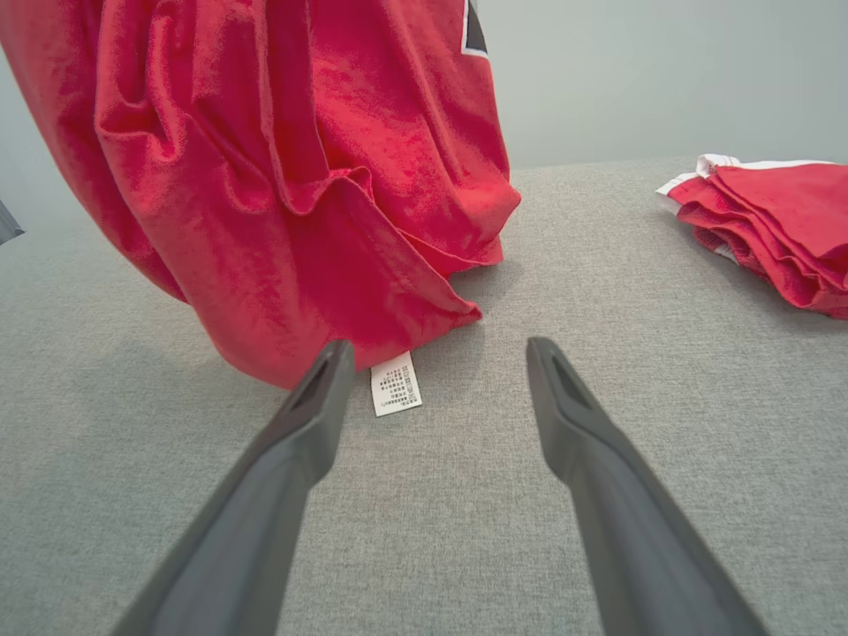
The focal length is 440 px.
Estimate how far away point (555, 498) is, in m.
0.196
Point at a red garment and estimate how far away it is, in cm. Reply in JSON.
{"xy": [272, 135], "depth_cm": 14.9}
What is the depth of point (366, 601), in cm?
18.2
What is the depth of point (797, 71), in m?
0.640
